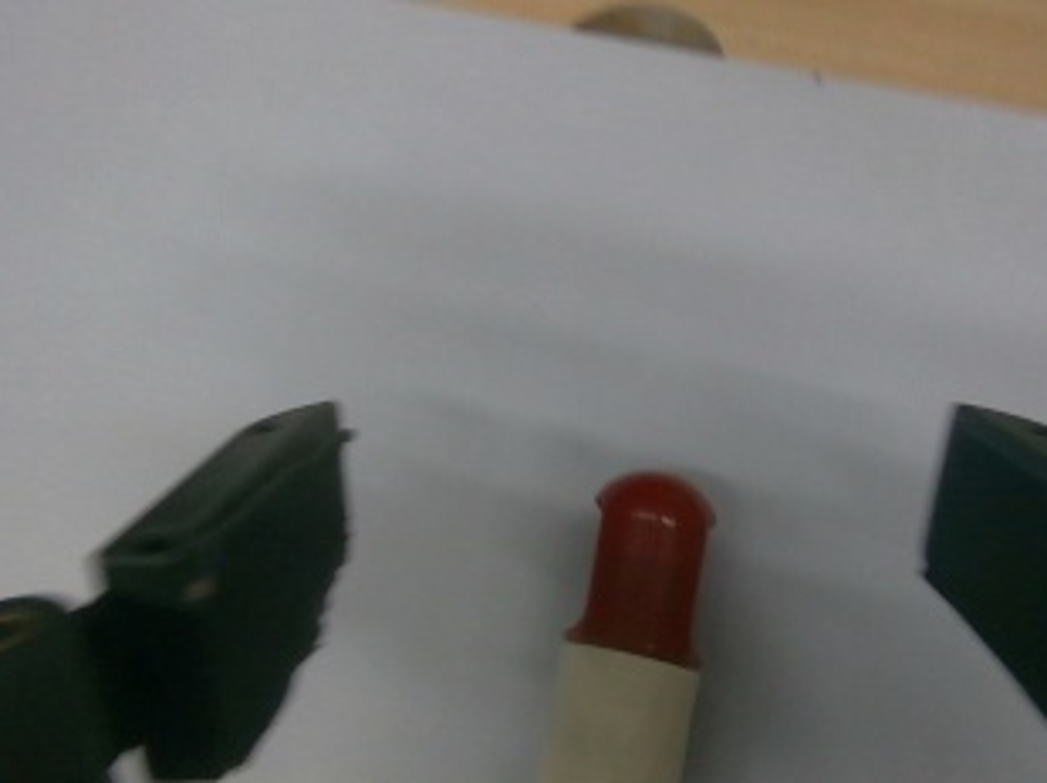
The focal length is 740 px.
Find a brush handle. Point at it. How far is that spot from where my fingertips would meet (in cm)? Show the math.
Where the fingertips would meet: pixel (621, 447), depth ≈ 11.2 cm
Brush handle: pixel (633, 673), depth ≈ 11.3 cm
Ahead = object depth − fingertip depth = 11.3 − 11.2 = 0.1 cm
Right of the fingertips ≈ 0.2 cm
Down from the fingertips ≈ 3.5 cm
Distance = √(ahead² + right² + down²) = √(0.1² + 0.2² + 3.5²) = 3.5 cm
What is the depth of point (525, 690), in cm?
13.3
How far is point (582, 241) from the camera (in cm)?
16.9
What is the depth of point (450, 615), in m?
0.139
